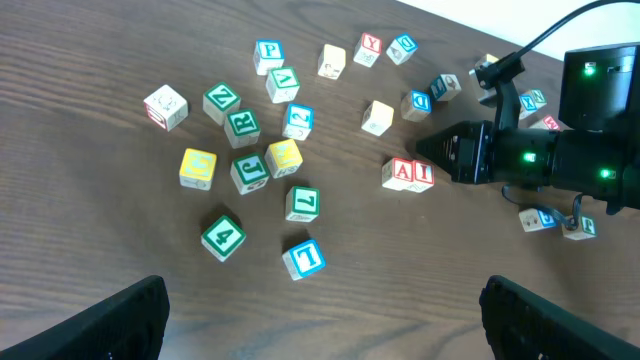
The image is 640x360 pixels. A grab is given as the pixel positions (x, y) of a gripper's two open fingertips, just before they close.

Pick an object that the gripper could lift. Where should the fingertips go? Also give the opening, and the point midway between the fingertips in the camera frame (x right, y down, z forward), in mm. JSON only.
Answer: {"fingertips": [[434, 74], [448, 109]], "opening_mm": 66, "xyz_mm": [188, -141, 515]}

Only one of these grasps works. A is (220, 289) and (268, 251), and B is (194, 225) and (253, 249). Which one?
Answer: B

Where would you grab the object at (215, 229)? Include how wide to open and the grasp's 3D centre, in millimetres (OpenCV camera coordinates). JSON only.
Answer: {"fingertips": [[202, 223], [241, 259]], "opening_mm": 53, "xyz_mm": [-100, 61, 323]}

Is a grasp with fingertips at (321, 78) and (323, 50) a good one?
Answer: Yes

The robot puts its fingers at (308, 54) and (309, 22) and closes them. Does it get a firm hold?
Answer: No

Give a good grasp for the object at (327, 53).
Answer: [[310, 61], [344, 70]]

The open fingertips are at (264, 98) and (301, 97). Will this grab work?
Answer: Yes

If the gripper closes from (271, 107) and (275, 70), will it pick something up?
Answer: No

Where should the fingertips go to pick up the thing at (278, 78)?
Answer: [[256, 98], [302, 82]]

